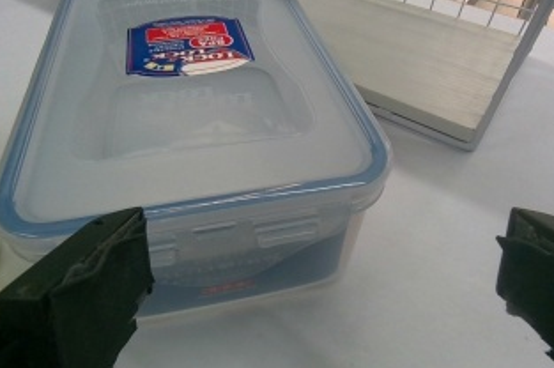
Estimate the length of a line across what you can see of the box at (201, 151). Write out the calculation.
Actual size: about 12.5 cm
Endpoints: (6, 151), (388, 151)
Apparent size = 388 - 6 = 382 px
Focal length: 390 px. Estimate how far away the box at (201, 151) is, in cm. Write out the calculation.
Depth = focal length * actual size / apparent size = 390 * 12.5 / 382 = 12.8 cm
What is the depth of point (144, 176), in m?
0.121
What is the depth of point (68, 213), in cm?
10.9
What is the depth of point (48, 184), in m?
0.115
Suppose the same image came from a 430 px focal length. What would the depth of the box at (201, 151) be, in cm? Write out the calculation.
Depth = focal length * actual size / apparent size = 430 * 12.5 / 382 = 14.1 cm
